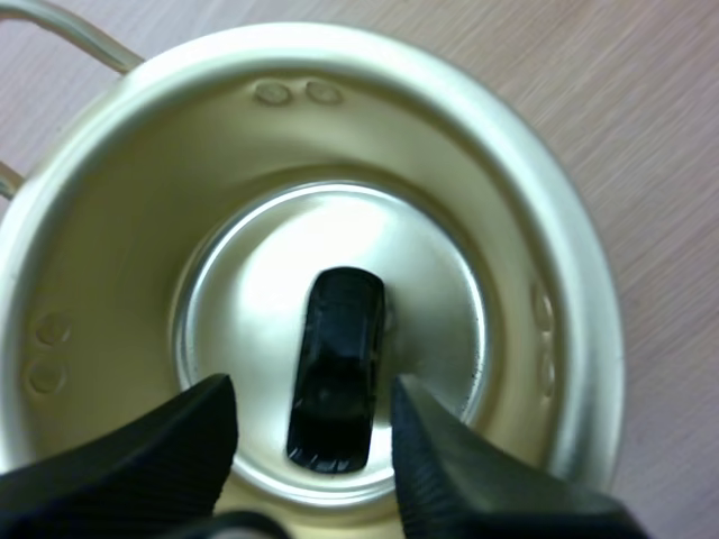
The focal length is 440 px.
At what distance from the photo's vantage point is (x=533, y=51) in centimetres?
16.6

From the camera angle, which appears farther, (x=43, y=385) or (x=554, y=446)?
(x=43, y=385)

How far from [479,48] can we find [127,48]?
0.164 meters

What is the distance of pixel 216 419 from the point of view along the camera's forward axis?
10.5cm

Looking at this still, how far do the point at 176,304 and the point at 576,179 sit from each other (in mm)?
158

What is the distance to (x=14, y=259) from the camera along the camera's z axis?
113 mm

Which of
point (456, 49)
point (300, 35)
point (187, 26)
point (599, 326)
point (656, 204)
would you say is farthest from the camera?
point (187, 26)

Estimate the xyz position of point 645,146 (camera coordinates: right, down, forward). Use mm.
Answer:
(101, -46, 154)

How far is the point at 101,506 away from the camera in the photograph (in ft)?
0.206

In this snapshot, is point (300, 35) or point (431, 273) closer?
point (300, 35)

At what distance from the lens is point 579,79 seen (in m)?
0.161

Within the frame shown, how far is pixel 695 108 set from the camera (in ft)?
0.497

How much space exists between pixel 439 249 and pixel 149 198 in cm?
9.9

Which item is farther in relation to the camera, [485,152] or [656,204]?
[656,204]

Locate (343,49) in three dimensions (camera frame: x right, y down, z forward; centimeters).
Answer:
(-0.5, -5.4, 10.4)

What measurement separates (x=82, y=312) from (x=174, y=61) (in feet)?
0.258

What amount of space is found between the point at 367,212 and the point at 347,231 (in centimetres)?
1.1

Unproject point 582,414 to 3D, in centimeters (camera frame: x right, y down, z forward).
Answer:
(4.3, 2.8, 8.5)

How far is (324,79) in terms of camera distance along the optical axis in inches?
4.27

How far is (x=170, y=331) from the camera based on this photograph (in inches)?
6.61

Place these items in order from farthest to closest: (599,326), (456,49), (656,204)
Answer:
(456,49) → (656,204) → (599,326)

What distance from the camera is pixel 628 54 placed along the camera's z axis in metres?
0.158

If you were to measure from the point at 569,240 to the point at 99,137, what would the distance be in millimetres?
120
